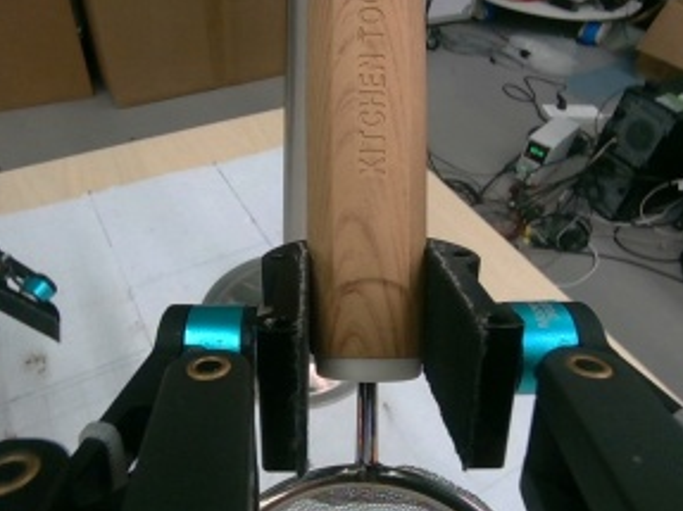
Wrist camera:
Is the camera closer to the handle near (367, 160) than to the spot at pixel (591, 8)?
Yep.
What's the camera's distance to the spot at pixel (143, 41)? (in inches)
Approx. 64.9 in.
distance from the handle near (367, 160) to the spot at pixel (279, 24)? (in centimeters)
Approx. 195.9 cm.
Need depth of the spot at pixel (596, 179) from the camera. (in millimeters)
Approx. 1535 mm.
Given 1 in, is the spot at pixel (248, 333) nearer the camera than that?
Nope.
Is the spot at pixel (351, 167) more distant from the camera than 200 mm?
Nope.
